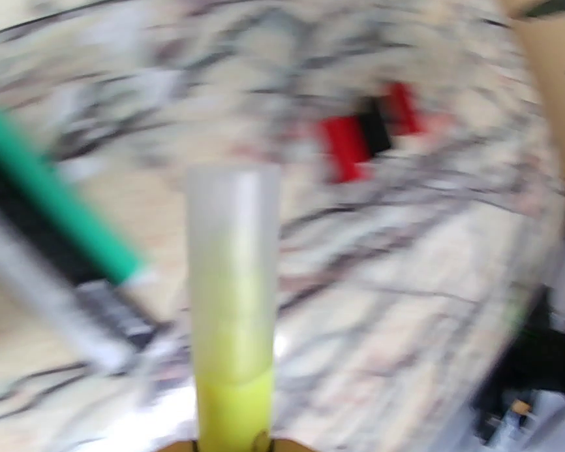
Prompt: quick check: the spot at pixel (188,84) or the yellow pen at (235,398) closer to cam?
Response: The yellow pen at (235,398)

Prompt: quick check: the spot at pixel (192,225) or the spot at pixel (181,422) closer to cam?
Response: The spot at pixel (192,225)

Prompt: quick check: the spot at pixel (200,195) or the spot at pixel (24,417) closer to cam?
Response: The spot at pixel (200,195)

